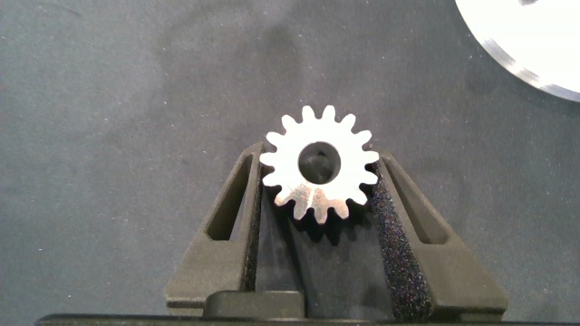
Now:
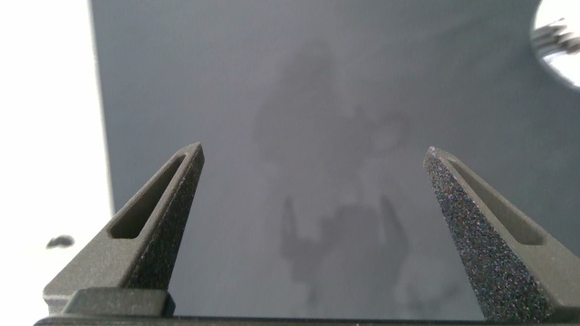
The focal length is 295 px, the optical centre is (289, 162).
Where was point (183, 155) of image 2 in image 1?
on the gripper
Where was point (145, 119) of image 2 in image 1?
out of view
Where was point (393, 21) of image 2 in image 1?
[146, 29]
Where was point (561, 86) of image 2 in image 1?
[524, 98]
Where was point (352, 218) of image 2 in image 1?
out of view
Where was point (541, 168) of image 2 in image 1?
[544, 292]
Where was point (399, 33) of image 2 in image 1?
[164, 55]
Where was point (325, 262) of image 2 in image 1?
out of view
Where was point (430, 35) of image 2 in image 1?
[232, 45]
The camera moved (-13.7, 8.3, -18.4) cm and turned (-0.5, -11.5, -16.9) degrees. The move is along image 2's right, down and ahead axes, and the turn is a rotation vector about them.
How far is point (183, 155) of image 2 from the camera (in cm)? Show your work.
In image 1: it moves with the camera, so can't triangulate
Estimated depth: about 11.2 cm
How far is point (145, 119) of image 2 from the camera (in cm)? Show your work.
In image 1: out of view, so can't triangulate
Estimated depth: about 37.9 cm
